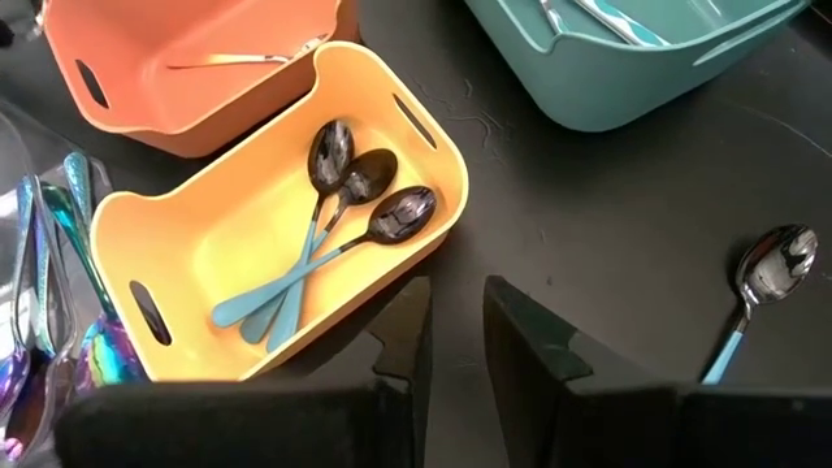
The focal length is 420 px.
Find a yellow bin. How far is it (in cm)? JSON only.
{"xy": [203, 241], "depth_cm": 31.5}
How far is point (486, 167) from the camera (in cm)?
31.3
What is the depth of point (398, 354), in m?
0.066
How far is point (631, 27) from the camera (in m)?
0.314
